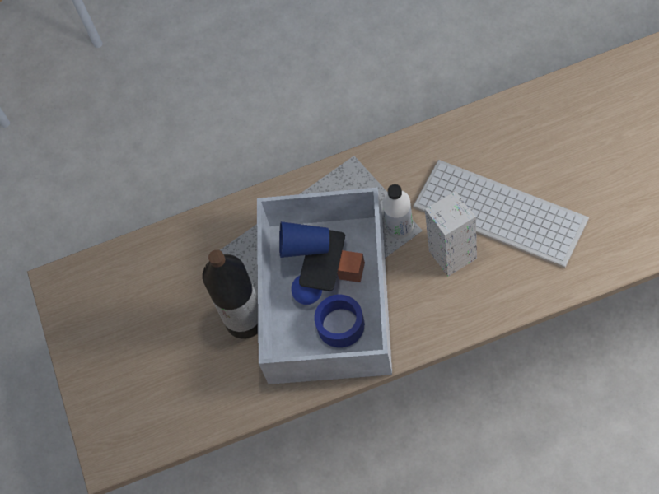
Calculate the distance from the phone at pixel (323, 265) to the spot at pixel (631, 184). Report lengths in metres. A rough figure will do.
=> 0.7
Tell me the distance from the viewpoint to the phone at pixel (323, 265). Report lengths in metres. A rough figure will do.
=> 2.6
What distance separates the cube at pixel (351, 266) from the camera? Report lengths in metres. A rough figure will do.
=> 2.6
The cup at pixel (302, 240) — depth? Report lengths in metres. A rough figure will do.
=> 2.5
